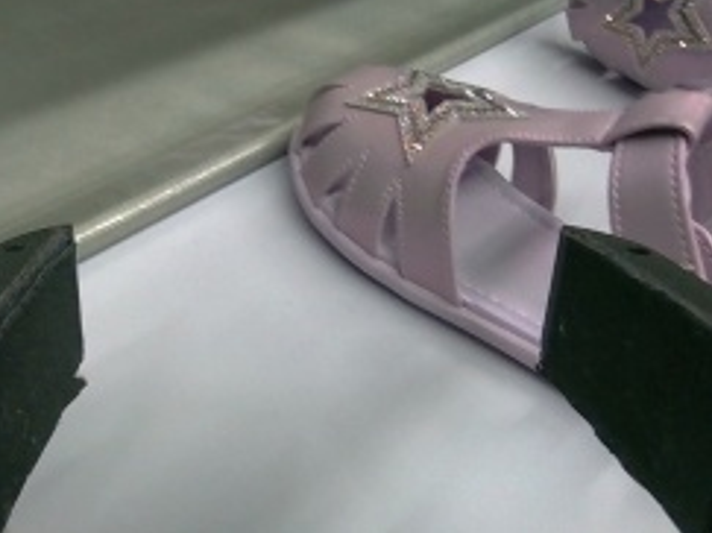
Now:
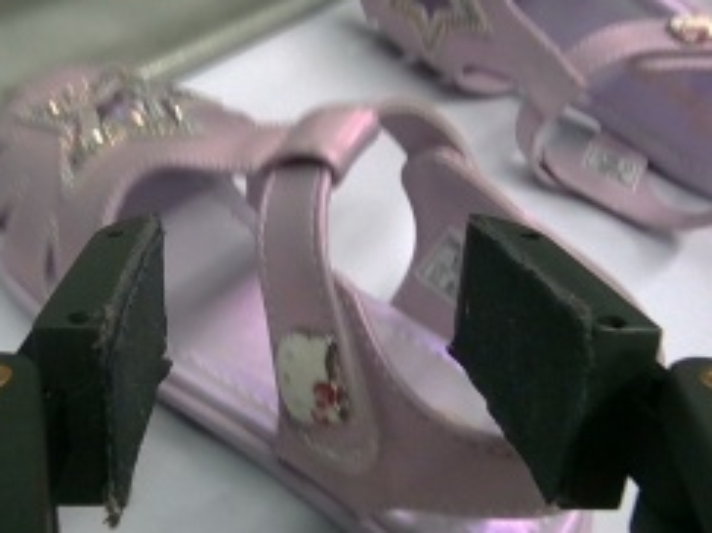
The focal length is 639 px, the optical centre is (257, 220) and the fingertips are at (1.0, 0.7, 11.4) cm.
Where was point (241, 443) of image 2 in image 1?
[536, 368]
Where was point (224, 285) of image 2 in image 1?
[514, 246]
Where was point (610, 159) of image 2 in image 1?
out of view
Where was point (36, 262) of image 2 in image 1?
[375, 218]
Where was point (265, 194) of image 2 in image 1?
[615, 160]
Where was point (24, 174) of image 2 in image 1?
[363, 146]
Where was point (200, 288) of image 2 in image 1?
[486, 248]
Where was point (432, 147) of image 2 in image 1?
out of view
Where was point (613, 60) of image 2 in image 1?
out of view
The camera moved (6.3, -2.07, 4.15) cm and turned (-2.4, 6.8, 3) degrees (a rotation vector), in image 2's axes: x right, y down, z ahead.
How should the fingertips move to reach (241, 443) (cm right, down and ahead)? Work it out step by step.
Match in image 1: (536, 368)
Lens distortion: small
With the camera's turn undone = (536, 368) rotated by (2.4, -6.8, -3) degrees = (454, 322)
Disparity in x = 454 - 241 = 213 px
Pixels from centre = 454 - 257 = 197 px
Depth = (focal length * move right - pixels from centre * move ahead) / disparity = (639 * 6.3 - 197 * 4.15) / 213 = (4025.7 - 817.55) / 213 = 3208.15 / 213 = 15.1 cm
Right of the camera = (x - centre x) * depth / focal length = (241 - 257) * 15.1 / 639 = -0.4 cm
Down from the camera = (y - centre y) * depth / focal length = (443 - 220) * 15.1 / 639 = 5.3 cm
Offset = (right, down, depth) - fingertips = (-0.4, 5.3, 15.1) - (1.0, 0.7, 11.4) = (-1.4, 4.6, 3.7) cm
Between the fingers? no
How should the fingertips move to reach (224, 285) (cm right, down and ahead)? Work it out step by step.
Match in image 1: (514, 246)
Lens distortion: small
With the camera's turn undone = (514, 246) rotated by (2.4, -6.8, -3) degrees = (430, 208)
Disparity in x = 430 - 224 = 206 px
Pixels from centre = 430 - 257 = 173 px
Depth = (focal length * move right - pixels from centre * move ahead) / disparity = (639 * 6.3 - 173 * 4.15) / 206 = (4025.7 - 717.95) / 206 = 3307.75 / 206 = 16.1 cm
Right of the camera = (x - centre x) * depth / focal length = (224 - 257) * 16.1 / 639 = -0.8 cm
Down from the camera = (y - centre y) * depth / focal length = (285 - 220) * 16.1 / 639 = 1.6 cm
Offset = (right, down, depth) - fingertips = (-0.8, 1.6, 16.1) - (1.0, 0.7, 11.4) = (-1.8, 0.9, 4.7) cm
Between the fingers? no
